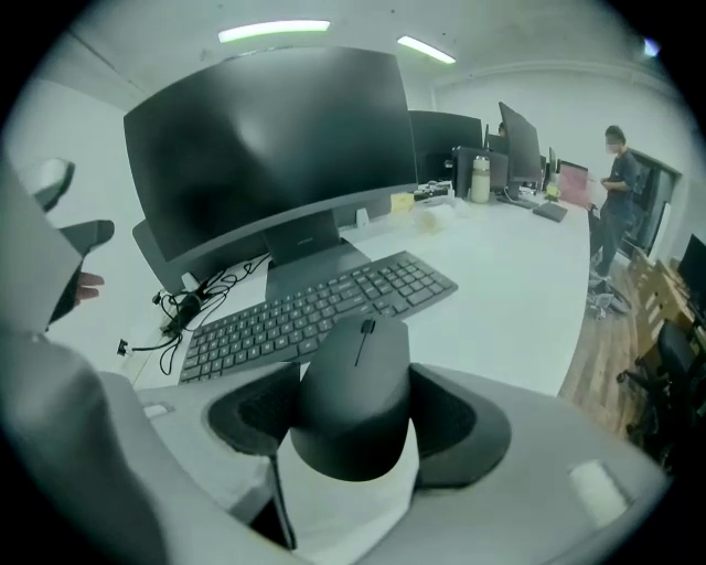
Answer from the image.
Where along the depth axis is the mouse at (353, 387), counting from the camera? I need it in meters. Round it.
Around 0.09 meters.
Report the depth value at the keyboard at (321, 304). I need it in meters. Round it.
I'd say 0.23 meters.
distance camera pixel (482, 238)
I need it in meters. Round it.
0.34 meters.
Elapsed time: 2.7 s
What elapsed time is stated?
The stated elapsed time is 2.7 s.
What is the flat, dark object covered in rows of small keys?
It is a computer keyboard.
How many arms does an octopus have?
An octopus has eight arms.
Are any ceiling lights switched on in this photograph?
Yes, they are.
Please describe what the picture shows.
A gripper holds a dark computer mouse above a white desk with a keyboard and a monitor, while a person stands in the background of the office.
